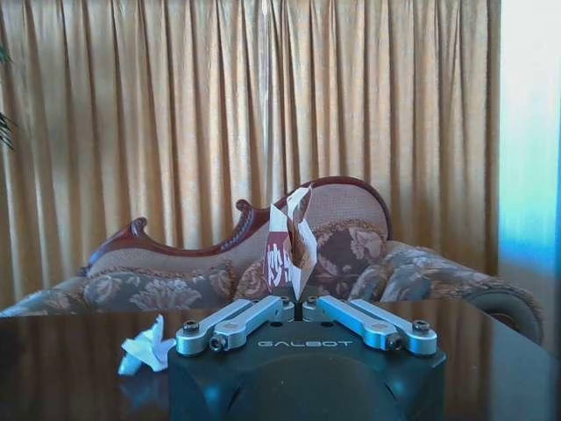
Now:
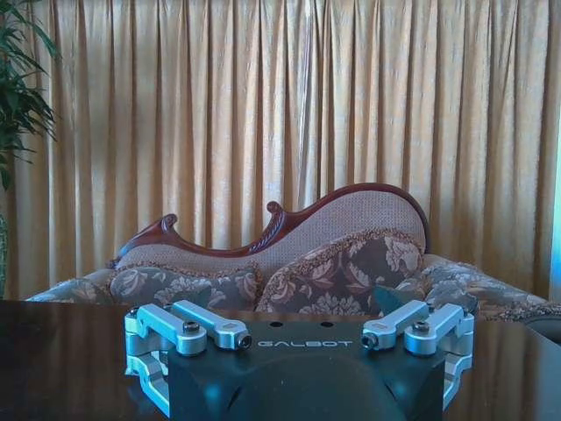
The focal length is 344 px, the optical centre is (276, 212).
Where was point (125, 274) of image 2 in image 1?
[98, 280]
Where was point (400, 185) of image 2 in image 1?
[362, 177]
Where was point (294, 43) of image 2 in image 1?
[254, 42]
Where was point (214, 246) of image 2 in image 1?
[186, 247]
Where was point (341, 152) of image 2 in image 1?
[305, 147]
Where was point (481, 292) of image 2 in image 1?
[435, 273]
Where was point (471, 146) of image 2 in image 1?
[425, 136]
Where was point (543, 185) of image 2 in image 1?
[491, 170]
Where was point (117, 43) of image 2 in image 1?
[71, 44]
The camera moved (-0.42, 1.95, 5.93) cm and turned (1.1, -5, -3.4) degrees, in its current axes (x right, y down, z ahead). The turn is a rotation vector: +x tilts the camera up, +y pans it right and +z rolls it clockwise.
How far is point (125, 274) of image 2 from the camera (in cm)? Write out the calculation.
In image 1: (98, 280)
Lens distortion: small
With the camera's turn undone = (98, 280) rotated by (-1.1, 5, 3.4) degrees = (130, 275)
Shift in x = 130 - 125 = 5 px, too small to triangulate
Depth by eye ≈ 159.0 cm
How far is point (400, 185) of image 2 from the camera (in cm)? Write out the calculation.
In image 1: (362, 177)
Lens distortion: small
With the camera's turn undone = (362, 177) rotated by (-1.1, 5, 3.4) degrees = (396, 189)
Shift in x = 396 - 400 = -4 px, too small to triangulate
Depth by eye ≈ 230.2 cm
